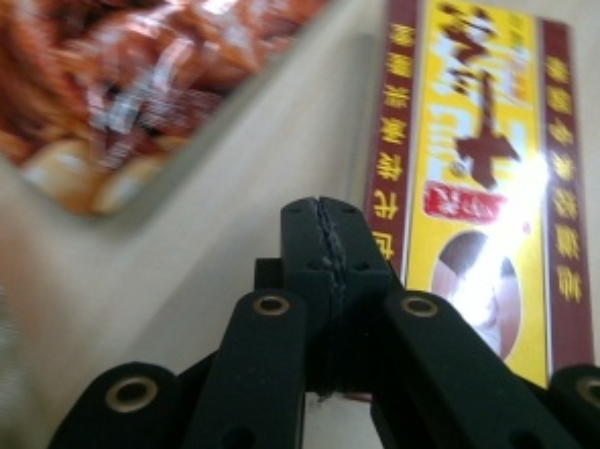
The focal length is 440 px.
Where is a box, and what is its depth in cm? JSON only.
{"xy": [474, 204], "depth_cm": 12.6}
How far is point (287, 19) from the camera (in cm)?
15.1
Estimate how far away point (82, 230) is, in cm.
12.7
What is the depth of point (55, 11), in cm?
13.5
